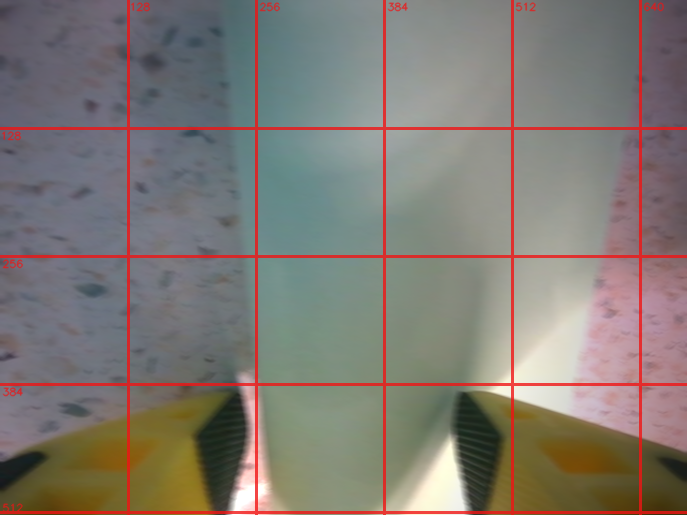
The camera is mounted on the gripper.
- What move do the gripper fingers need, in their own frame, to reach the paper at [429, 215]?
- 1.6 cm to the right, 4.2 cm up, 1.3 cm forward
